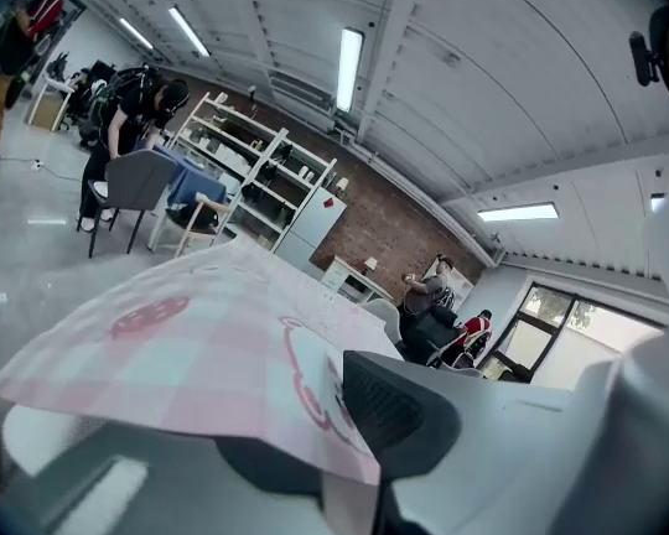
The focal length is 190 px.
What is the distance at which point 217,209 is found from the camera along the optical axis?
1233mm

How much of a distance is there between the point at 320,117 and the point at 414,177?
2.026 m

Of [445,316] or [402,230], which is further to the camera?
[402,230]

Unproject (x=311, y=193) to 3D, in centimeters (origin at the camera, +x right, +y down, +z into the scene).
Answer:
(-33.9, -110.4, 265.6)

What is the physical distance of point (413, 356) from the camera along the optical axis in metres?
1.706

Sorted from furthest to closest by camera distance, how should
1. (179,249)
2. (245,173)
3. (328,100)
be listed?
(245,173)
(328,100)
(179,249)

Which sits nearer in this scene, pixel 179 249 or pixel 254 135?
pixel 179 249

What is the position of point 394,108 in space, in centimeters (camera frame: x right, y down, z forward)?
(79.3, -206.5, 191.9)

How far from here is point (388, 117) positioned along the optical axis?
7.035ft

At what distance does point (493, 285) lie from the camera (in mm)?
3165

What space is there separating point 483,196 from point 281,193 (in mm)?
3214

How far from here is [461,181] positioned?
2.391 metres

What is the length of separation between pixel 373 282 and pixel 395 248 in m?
0.846

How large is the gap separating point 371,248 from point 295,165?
207.7 cm

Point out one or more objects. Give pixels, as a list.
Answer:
- cloth (202, 334)

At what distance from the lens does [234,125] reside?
263.9cm

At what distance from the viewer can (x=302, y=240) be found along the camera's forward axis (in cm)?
280.8

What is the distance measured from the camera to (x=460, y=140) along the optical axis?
5.699ft
